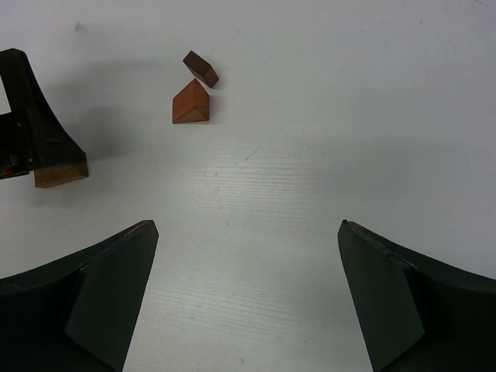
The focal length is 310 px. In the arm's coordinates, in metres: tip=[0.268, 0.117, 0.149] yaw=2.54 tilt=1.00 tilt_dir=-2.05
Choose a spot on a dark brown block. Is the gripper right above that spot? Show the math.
Dark brown block: at (47, 177)
Going straight down, the gripper lands at: (276, 226)
Gap right in the picture ~ -0.253 m
Gap up in the picture ~ 0.053 m
Picture right, in the arm's axes = (cos(yaw), sin(yaw)) = (cos(2.54), sin(2.54)) = (-0.824, 0.566)
Picture up, in the arm's axes = (-sin(yaw), cos(yaw)) = (-0.566, -0.824)
Move = gap right * picture right + gap up * picture up = -0.253 * (-0.824, 0.566) + 0.053 * (-0.566, -0.824) = (0.178, -0.187) m
New position = tip + move = (0.268, 0.117) + (0.178, -0.187) = (0.446, -0.070) m
Distance to move = sqrt(0.178**2 + (-0.187)**2) = 0.258 m
Lined up (within 0.02 m)? 0.258 >= 0.02, so no
